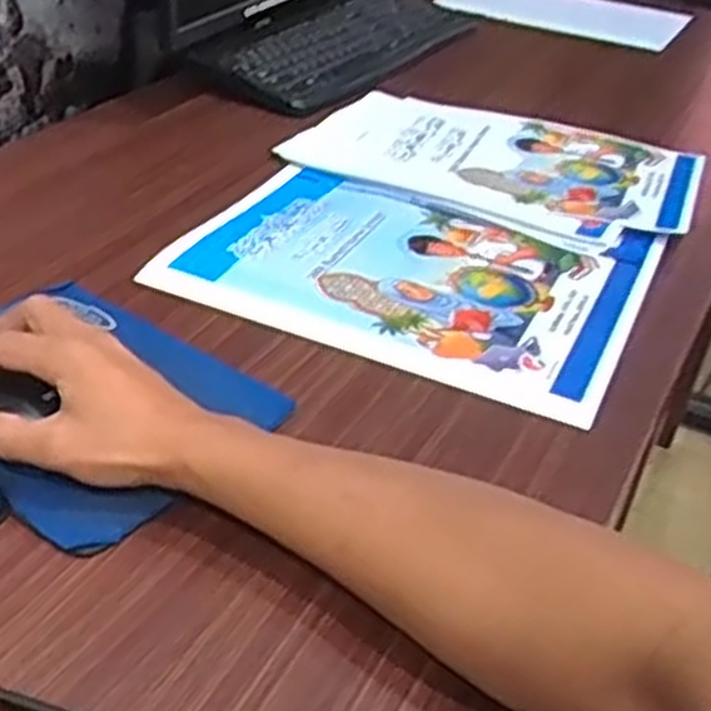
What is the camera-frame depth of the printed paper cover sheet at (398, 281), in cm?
73.7
